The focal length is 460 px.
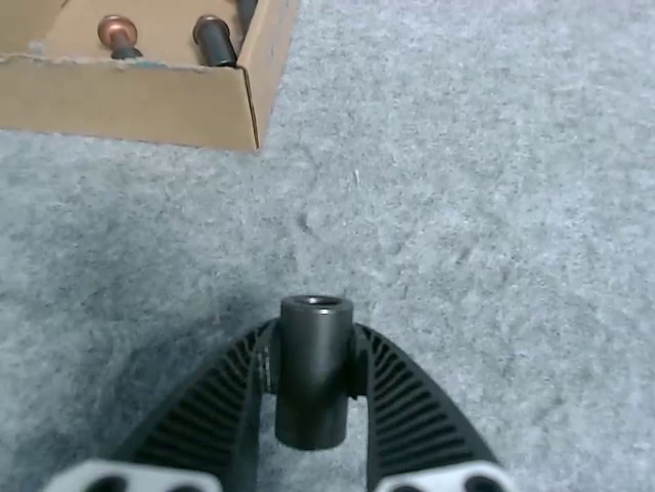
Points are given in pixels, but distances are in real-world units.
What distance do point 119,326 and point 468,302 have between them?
141 millimetres

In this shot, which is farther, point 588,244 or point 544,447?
point 588,244

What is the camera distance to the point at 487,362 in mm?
178

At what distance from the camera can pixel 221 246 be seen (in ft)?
0.667

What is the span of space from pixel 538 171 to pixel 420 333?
0.353 feet

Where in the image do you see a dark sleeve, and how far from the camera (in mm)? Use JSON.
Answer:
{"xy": [312, 401], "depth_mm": 116}

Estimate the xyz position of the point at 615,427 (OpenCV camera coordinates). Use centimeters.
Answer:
(9.9, 6.5, 16.6)

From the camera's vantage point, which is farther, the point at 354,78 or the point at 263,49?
the point at 354,78

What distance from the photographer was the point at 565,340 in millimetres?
183

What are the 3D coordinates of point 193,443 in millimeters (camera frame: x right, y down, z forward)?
(-26, 35, 82)

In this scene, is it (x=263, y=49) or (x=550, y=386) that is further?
(x=263, y=49)

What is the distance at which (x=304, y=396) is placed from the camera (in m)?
0.116

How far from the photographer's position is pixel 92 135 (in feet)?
0.775

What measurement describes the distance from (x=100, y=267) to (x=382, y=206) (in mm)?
126

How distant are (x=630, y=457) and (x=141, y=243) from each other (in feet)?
0.681

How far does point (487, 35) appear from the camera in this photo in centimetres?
28.6

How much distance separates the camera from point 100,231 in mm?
207

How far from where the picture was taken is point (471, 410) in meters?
0.169
